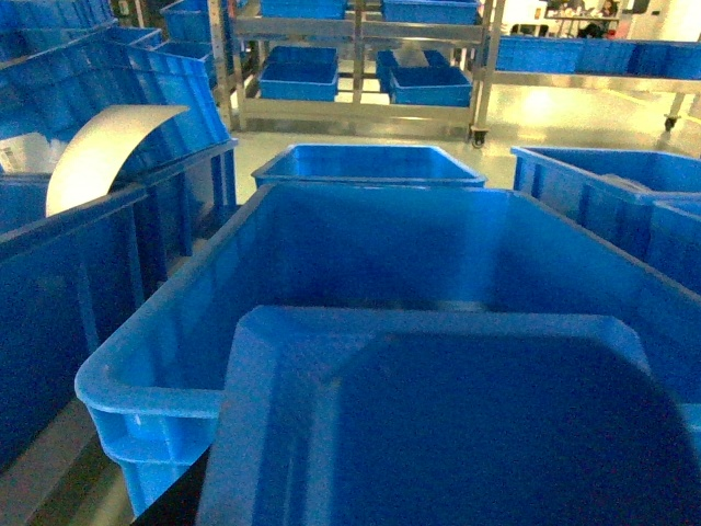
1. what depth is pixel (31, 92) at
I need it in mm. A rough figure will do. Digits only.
532
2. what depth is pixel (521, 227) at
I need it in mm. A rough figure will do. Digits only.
513
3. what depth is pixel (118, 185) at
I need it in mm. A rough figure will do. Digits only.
501
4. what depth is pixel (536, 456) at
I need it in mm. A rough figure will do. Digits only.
59
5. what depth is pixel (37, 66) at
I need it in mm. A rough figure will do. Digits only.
521
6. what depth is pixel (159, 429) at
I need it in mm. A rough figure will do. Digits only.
178
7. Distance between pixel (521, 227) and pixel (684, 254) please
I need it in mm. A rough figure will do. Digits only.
170
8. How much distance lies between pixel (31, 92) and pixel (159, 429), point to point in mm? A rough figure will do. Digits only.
553
